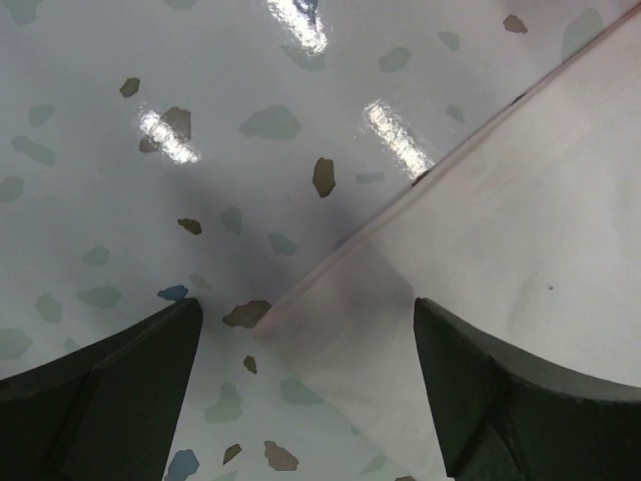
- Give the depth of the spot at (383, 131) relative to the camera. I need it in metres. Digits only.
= 0.138
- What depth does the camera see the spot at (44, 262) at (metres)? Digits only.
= 0.141
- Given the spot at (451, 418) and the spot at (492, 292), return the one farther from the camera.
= spot at (492, 292)
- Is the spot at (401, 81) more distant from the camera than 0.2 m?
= no
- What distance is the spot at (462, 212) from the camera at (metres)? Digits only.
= 0.148
